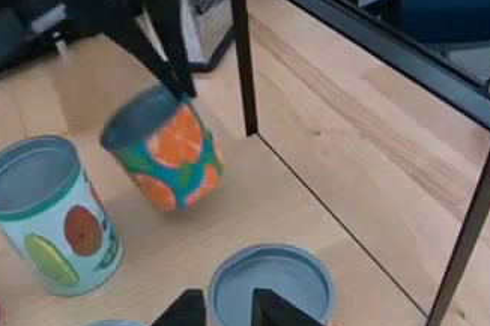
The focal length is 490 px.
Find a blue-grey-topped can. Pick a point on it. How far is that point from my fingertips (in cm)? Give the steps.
Where the fingertips would meet: at (225, 308), depth ≈ 11.0 cm
Blue-grey-topped can: at (36, 197), depth ≈ 27.6 cm
Ahead = object depth - fingertip depth = 27.6 - 11.0 = 16.6 cm
Right of the fingertips ≈ -9.1 cm
Down from the fingertips ≈ -3.4 cm
Distance = √(ahead² + right² + down²) = √(16.6² + (-9.1)² + (-3.4)²) = 19.2 cm
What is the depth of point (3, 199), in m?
0.280
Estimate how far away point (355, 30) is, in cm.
20.9
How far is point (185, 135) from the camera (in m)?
0.293
